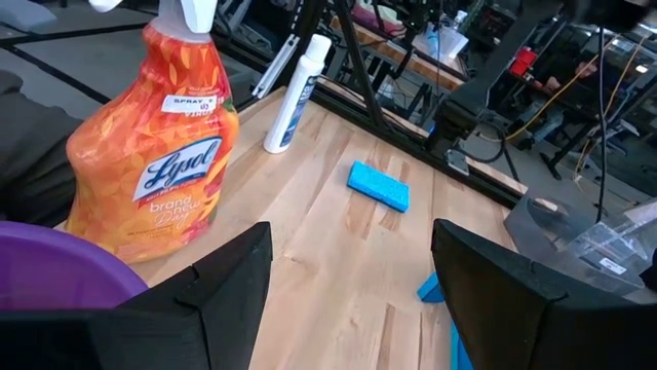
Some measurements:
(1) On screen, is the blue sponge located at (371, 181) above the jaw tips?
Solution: Yes.
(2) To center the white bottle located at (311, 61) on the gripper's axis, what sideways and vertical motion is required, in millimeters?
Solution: Left: 31mm; up: 51mm.
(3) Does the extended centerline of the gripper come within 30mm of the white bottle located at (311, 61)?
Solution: No.
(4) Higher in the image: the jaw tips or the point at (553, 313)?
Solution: The jaw tips.
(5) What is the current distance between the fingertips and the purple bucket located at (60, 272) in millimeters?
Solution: Approx. 145mm.
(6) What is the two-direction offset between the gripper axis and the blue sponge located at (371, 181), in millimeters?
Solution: Right: 61mm; down: 133mm.
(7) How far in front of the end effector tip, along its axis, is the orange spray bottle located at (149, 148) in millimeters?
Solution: Approx. 127mm.
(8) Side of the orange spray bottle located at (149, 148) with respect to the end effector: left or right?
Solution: Left.
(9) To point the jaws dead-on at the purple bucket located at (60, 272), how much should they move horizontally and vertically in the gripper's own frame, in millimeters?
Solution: Left: 135mm; down: 38mm.
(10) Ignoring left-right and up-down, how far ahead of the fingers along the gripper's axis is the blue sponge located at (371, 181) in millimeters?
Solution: Approx. 412mm.
